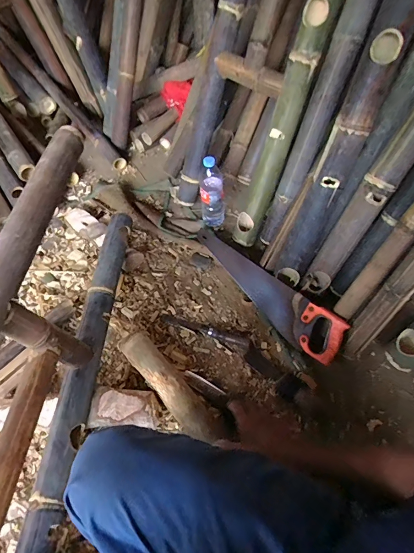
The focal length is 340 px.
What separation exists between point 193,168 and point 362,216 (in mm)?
524

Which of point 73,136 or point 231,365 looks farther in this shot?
point 231,365

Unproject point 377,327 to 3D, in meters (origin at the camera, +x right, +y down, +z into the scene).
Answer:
(0.370, 0.111, 0.741)

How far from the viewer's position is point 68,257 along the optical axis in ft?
3.371

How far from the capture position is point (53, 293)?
0.939m

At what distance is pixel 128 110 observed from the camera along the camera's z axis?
121.7 centimetres

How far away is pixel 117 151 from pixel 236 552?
124.7 cm

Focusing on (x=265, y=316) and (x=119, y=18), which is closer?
(x=265, y=316)

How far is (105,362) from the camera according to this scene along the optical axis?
2.722 ft

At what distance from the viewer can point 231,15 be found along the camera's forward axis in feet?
2.668

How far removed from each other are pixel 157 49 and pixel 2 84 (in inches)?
24.37

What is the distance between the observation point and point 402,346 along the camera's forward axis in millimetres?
806

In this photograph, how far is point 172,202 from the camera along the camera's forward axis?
1149 millimetres

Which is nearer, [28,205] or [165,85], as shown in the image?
[28,205]

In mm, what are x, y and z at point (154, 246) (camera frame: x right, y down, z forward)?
(-161, -91, 1038)

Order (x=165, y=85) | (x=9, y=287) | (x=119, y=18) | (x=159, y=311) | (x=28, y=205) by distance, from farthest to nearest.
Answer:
(x=165, y=85) → (x=119, y=18) → (x=159, y=311) → (x=28, y=205) → (x=9, y=287)

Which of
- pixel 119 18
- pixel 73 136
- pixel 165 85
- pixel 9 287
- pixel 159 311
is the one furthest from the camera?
pixel 165 85

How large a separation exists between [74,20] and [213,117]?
24.51 inches

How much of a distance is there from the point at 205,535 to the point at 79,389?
0.426 metres

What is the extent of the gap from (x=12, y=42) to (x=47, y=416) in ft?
5.426

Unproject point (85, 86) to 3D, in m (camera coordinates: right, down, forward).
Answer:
(-0.478, -0.749, 1.346)

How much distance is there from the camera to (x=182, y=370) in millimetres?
796

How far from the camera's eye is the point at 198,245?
1.026 metres
